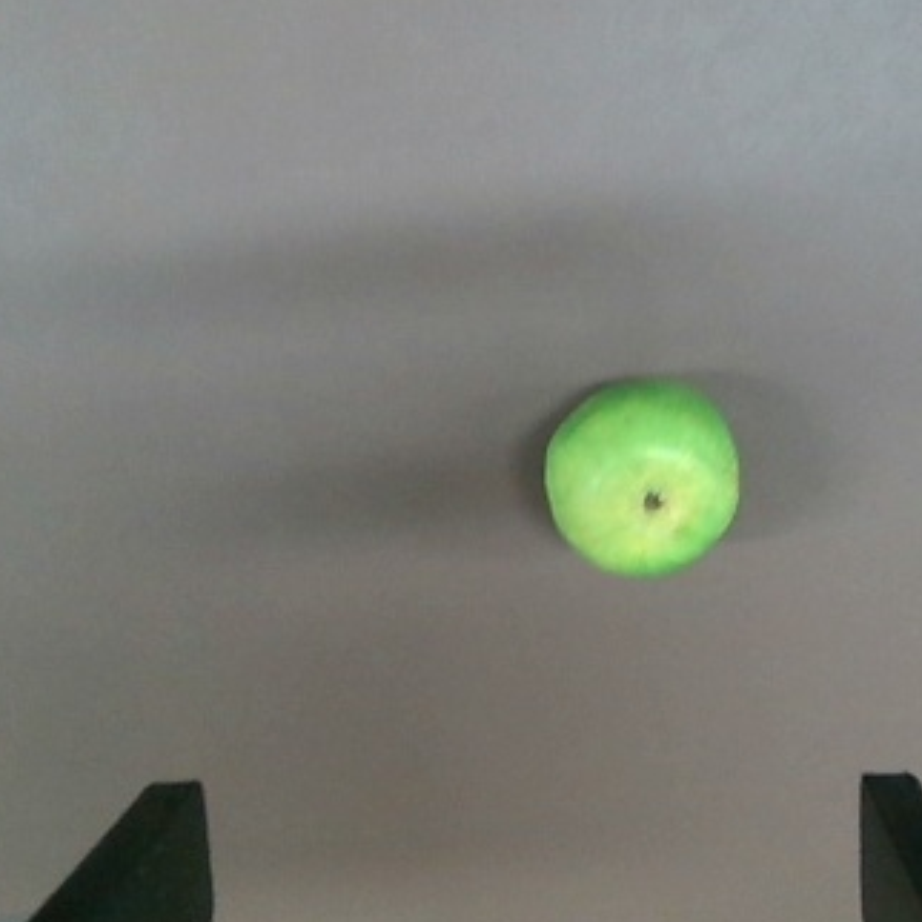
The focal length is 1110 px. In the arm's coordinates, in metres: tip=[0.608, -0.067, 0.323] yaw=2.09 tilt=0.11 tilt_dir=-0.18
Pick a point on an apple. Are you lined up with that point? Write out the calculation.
Apple: at (642, 468)
Where the gripper would land: (623, 407)
Error right in the image ≈ 0.007 m
Error up in the image ≈ -0.019 m
Image right, in the arm's axes = (cos(yaw), sin(yaw)) = (cos(2.09), sin(2.09)) = (-0.496, 0.868)
Image up, in the arm's axes = (-sin(yaw), cos(yaw)) = (-0.868, -0.496)
Move = error right × image right + error up × image up = 0.007 × (-0.496, 0.868) + (-0.019) × (-0.868, -0.496) = (0.013, 0.015) m
Target = tip + move = (0.608, -0.067) + (0.013, 0.015) = (0.621, -0.052) m
Distance to move = √(0.013² + 0.015²) = 0.01985 m
Lined up (within 0.02 m)? 0.01985 < 0.02, so yes
